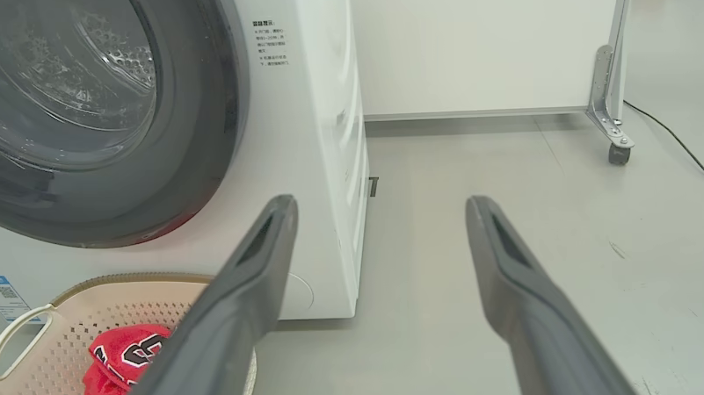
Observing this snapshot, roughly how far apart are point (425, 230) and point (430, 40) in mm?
461

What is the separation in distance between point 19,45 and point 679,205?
107.6 centimetres

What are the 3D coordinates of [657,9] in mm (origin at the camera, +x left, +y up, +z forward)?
(-1593, 985, 2166)

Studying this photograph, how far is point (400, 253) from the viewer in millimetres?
788

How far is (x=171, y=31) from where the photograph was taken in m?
0.39

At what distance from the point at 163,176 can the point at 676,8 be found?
2.71m

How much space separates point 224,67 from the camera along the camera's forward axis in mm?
391

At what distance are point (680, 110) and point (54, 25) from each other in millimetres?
1401

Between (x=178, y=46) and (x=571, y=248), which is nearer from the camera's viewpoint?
(x=178, y=46)

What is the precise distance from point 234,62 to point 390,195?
23.43 inches

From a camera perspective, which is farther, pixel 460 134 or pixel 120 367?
pixel 460 134

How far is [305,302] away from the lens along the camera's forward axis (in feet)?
2.02

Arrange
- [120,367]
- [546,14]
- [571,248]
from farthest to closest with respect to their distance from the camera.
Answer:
[546,14] > [571,248] > [120,367]

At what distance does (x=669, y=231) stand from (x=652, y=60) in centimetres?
107.4

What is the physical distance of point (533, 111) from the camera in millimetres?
1060

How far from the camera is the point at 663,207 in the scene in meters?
0.81

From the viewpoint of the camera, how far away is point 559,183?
91.4cm

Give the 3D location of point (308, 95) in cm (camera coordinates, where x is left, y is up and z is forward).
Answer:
(4.4, 10.4, 44.2)

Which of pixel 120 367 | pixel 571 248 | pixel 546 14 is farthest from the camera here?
pixel 546 14

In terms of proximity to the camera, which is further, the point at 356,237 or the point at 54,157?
the point at 356,237

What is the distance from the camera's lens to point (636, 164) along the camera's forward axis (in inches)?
37.13

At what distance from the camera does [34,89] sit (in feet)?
1.69

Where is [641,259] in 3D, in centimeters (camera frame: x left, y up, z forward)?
(-48.6, -10.4, 70.1)
